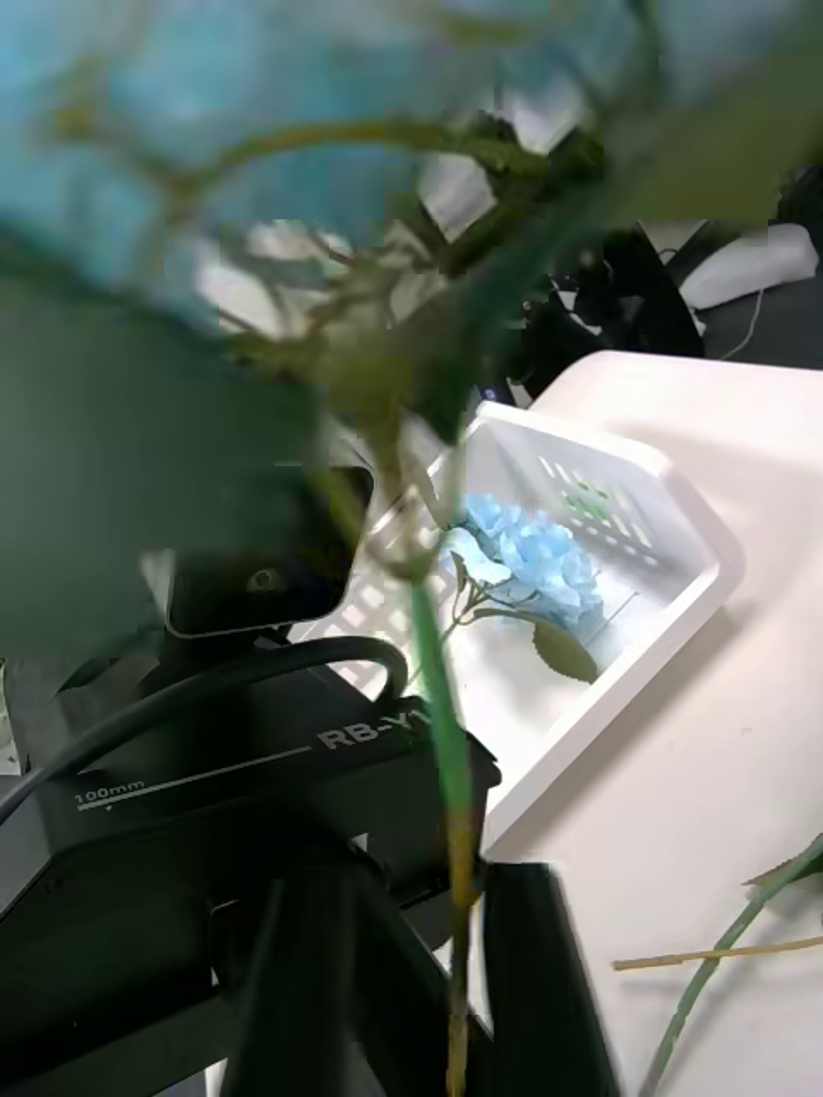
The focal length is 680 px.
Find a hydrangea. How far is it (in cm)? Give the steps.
Location: (540, 566)
Endpoints: (455, 530), (595, 586)
Apparent size = sqrt((595 - 455)**2 + (586 - 530)**2) = 151 px
Physical size ~ 10.9 cm
Depth = focal length * physical size / apparent size = 680 * 10.9 / 151 = 49.1 cm
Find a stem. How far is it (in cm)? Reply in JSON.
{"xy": [798, 866], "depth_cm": 31.1}
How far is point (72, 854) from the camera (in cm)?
10.4
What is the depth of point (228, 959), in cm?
12.2
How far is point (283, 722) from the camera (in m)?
0.148
